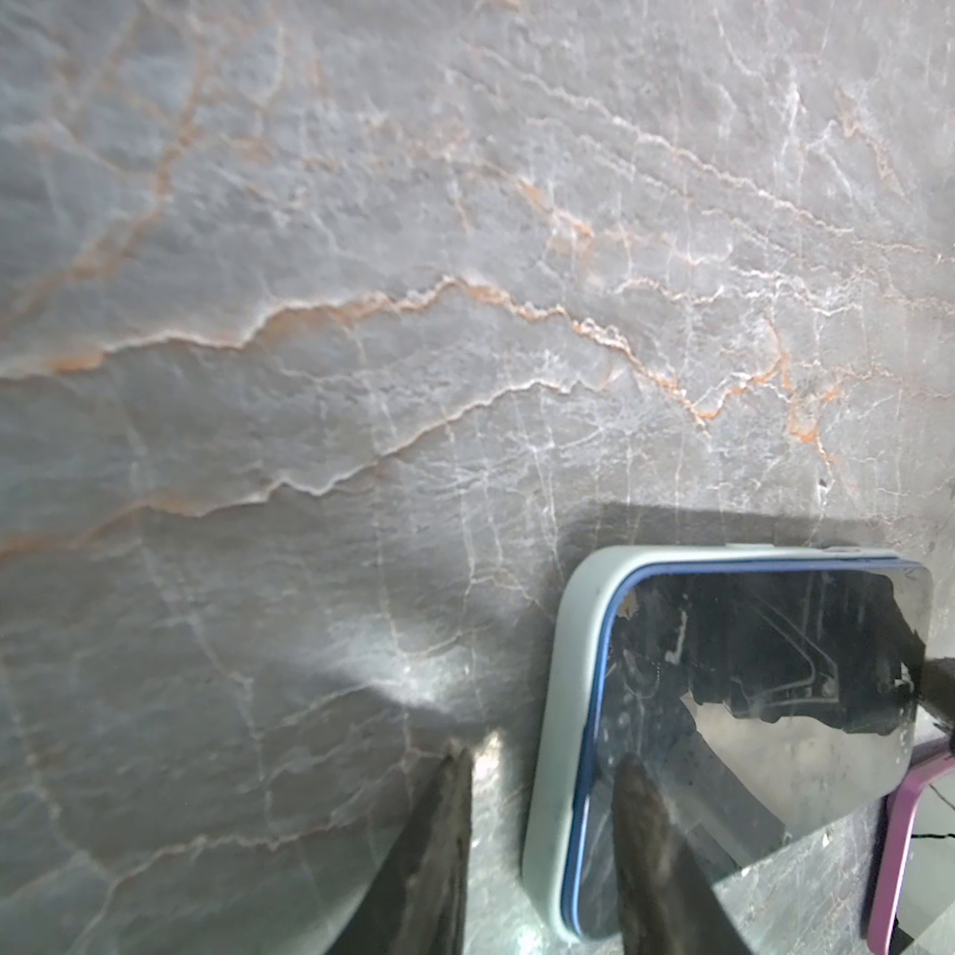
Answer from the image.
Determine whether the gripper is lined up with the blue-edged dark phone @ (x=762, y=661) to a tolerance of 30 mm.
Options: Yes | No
No
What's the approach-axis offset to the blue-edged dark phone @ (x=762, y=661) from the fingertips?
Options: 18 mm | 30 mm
30 mm
